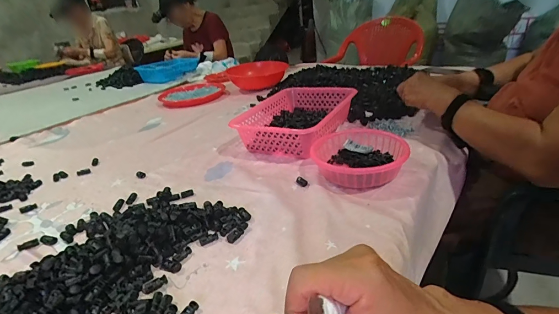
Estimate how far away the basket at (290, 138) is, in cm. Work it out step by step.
Edges: (228, 123), (343, 123)
True size ≈ 28.1 cm
Size in the image = 343 - 228 = 115 px
Focal length ≈ 320 px
Distance from the camera = focal length · true size / size in the image = 320 · 28.1 / 115 = 78.2 cm
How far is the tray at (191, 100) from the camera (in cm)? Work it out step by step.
Edges: (158, 100), (225, 89)
True size ≈ 26.8 cm
Size in the image = √((225 - 158)² + (100 - 89)²) = 68 px
Distance from the camera = focal length · true size / size in the image = 320 · 26.8 / 68 = 126.1 cm
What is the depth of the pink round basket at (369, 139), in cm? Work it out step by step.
Edges: (310, 155), (410, 155)
True size ≈ 18.8 cm
Size in the image = 410 - 310 = 100 px
Distance from the camera = focal length · true size / size in the image = 320 · 18.8 / 100 = 60.2 cm
